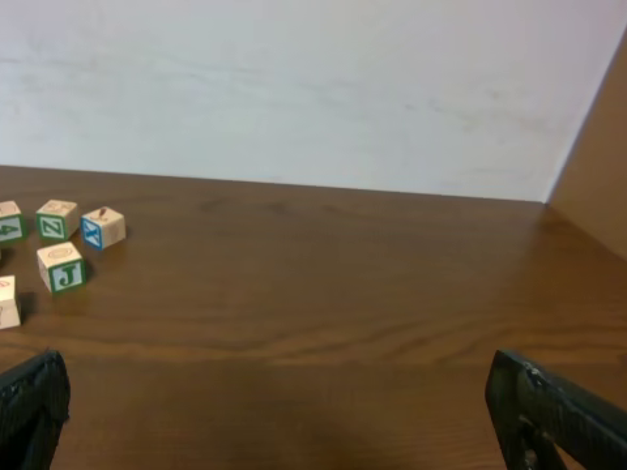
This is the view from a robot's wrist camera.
the surface at (216, 161) to the blocks at (63, 266) straight line	28.8 cm
farther item, the blocks at (63, 266) vs the surface at (338, 259)	the surface at (338, 259)
estimated 3D distance, the surface at (114, 255) to the surface at (59, 338)	11.8 cm
the surface at (234, 302) → the white wall at (250, 78) length	30.9 cm
the surface at (216, 161) vs the surface at (59, 338) closest	the surface at (59, 338)
